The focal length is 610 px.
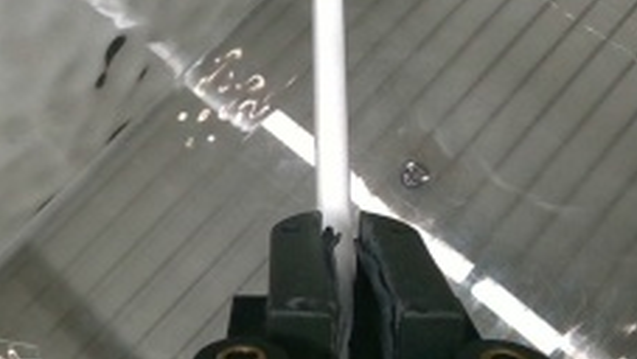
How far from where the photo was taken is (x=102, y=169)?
0.182 meters

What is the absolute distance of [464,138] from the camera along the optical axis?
0.599ft

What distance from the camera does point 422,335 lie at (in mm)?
74

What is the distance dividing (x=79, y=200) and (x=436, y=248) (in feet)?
0.346

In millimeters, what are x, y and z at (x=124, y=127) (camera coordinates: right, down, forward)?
(-59, -16, 182)

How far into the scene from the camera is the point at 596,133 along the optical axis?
0.182 metres

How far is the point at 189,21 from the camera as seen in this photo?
17.5 cm

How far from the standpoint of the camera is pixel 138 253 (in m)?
0.174

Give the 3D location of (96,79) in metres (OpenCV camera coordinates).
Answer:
(-0.059, -0.026, 0.160)

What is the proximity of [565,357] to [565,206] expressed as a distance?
42 mm

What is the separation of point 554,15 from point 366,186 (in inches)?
3.15

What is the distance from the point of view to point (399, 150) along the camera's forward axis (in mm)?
182

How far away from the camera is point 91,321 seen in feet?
0.550

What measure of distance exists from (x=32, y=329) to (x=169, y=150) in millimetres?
66

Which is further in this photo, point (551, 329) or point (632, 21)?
point (632, 21)

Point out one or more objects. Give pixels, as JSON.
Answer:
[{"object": "slim chopstick", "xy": [329, 60]}]
